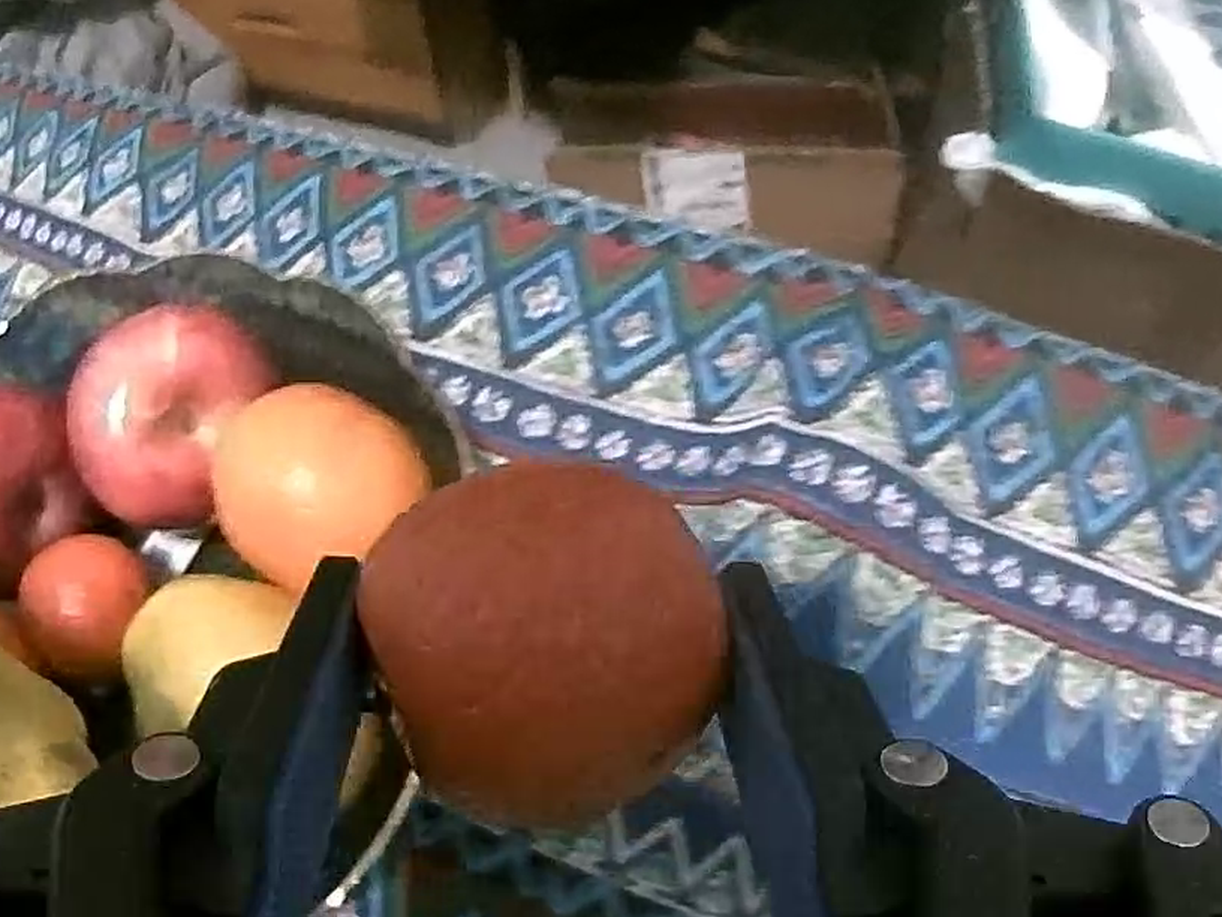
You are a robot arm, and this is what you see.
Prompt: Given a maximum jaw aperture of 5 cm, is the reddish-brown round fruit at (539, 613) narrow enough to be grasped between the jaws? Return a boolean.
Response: True

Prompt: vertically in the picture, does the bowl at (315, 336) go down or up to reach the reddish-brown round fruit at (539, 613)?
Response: Down

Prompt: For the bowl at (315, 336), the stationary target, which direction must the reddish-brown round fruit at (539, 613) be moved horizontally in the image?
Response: Left

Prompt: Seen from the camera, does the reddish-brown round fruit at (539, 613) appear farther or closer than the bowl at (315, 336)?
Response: Closer

